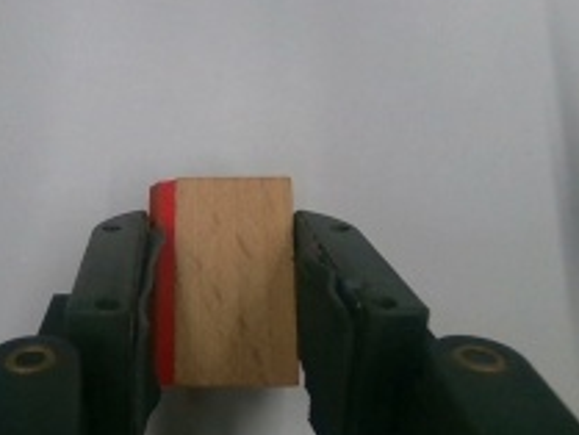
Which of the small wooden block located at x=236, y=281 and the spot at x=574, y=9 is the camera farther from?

the spot at x=574, y=9

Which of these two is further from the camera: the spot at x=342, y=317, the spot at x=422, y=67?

the spot at x=422, y=67

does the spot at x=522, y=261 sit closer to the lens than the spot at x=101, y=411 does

nope

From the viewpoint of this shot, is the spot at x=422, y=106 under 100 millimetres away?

nope

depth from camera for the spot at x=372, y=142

approximately 135 millimetres

